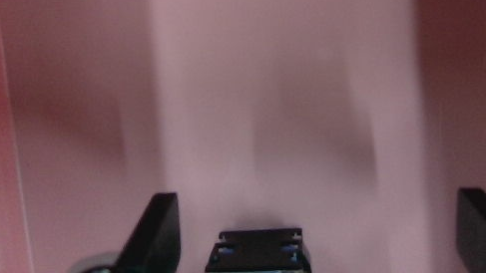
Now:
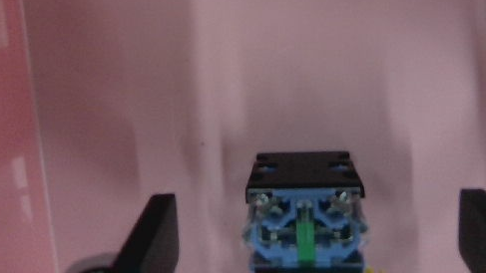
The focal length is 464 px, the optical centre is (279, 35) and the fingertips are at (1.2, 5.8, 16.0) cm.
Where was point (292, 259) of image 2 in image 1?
out of view
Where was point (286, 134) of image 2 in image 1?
[245, 214]
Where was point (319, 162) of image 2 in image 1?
[272, 244]
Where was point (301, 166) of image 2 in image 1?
[255, 249]
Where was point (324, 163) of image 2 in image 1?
[276, 244]
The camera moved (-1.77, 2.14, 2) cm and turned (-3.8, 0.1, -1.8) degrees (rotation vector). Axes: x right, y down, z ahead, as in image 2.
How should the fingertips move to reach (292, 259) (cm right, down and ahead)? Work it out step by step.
Match in image 1: out of view, so can't triangulate
Depth ≈ 13.3 cm
Right of the camera = (x - centre x) × depth / focal length = (292 - 279) × 13.3 / 464 = 0.4 cm
Down from the camera = (y - centre y) × depth / focal length = (259 - 35) × 13.3 / 464 = 6.4 cm
Offset = (right, down, depth) - fingertips = (0.4, 6.4, 13.3) - (1.2, 5.8, 16.0) = (-0.8, 0.6, -2.7) cm
Between the fingers? maybe
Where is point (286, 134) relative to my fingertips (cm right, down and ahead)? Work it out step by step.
Match in image 1: (245, 214)
Lens distortion: small
Without the rotation = (245, 214) rotated by (3.8, -0.1, 1.8) degrees = (240, 178)
Parallax in x = 240 - 286 = -46 px
Pixels from centre = 240 - 279 = -39 px
Depth = (focal length × move right - pixels from centre × move ahead) / parallax = (464 × (-1.77) - (-39) × 2) / (-46) = (-821.28 - (-78)) / (-46) = -743.28 / (-46) = 16.2 cm
Right of the camera = (x - centre x) × depth / focal length = (286 - 279) × 16.2 / 464 = 0.2 cm
Down from the camera = (y - centre y) × depth / focal length = (134 - 35) × 16.2 / 464 = 3.5 cm
Offset = (right, down, depth) - fingertips = (0.2, 3.5, 16.2) - (1.2, 5.8, 16.0) = (-1.0, -2.3, 0.2) cm
Between the fingers? no
